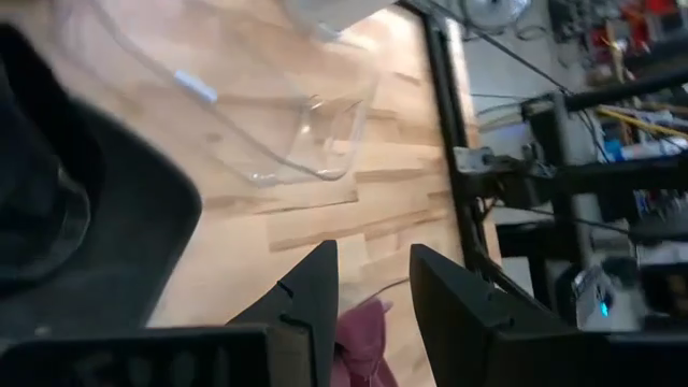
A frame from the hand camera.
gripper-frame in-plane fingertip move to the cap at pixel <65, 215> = left: 21.0 centimeters and down: 4.0 centimeters
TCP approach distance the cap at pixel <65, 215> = 12.7 centimeters
